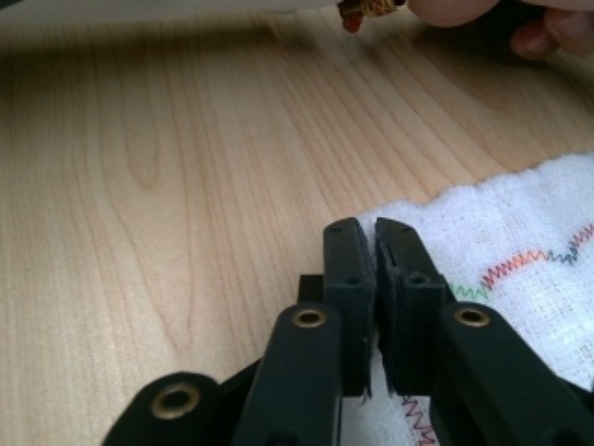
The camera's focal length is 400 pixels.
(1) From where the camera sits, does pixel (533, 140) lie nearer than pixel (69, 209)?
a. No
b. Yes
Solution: a
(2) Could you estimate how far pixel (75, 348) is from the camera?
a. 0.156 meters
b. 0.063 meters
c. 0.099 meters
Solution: c
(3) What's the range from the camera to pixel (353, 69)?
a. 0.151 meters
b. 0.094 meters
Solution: a
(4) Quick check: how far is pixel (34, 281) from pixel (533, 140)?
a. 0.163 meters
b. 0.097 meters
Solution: a
